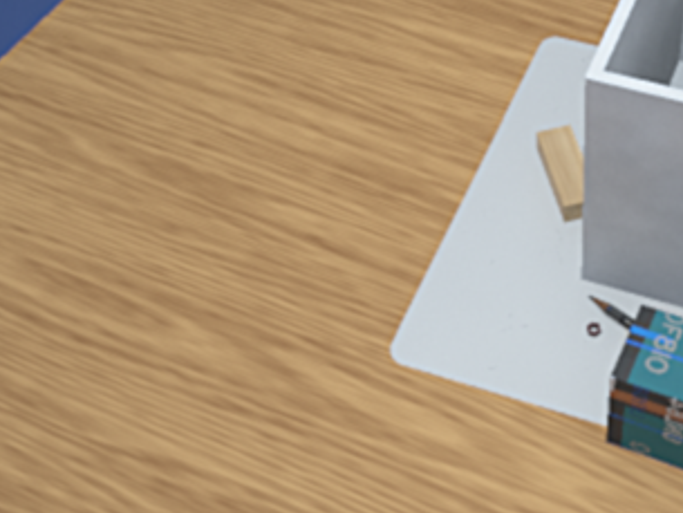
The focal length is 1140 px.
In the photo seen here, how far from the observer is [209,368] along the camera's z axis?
87.1 centimetres

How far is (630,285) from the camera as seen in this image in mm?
840

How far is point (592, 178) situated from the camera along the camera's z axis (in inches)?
29.94

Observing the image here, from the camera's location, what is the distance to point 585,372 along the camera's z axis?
2.673 feet
